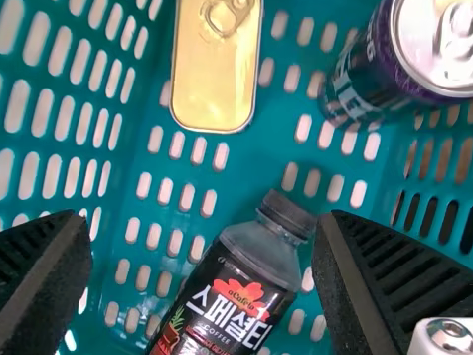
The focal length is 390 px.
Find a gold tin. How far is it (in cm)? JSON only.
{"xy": [217, 52], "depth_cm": 24.8}
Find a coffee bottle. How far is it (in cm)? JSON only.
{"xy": [221, 316], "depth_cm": 23.9}
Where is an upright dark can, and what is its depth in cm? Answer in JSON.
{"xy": [463, 22], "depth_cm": 14.3}
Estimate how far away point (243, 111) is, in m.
0.250
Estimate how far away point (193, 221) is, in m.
0.310
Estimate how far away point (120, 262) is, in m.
0.317
